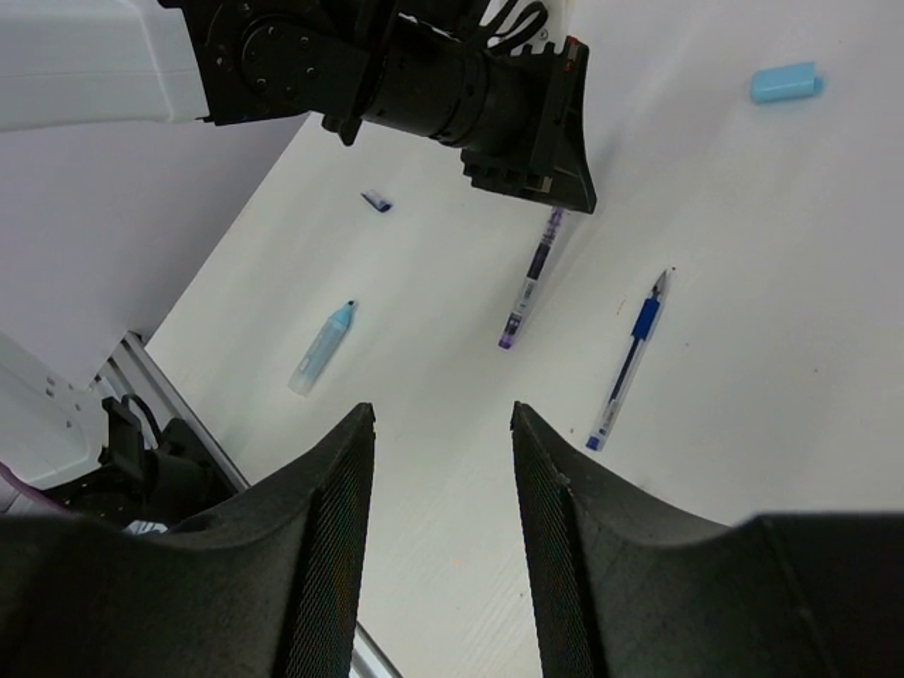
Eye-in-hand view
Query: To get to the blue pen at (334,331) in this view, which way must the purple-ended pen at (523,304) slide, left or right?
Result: left
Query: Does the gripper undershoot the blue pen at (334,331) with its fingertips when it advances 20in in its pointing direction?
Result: no
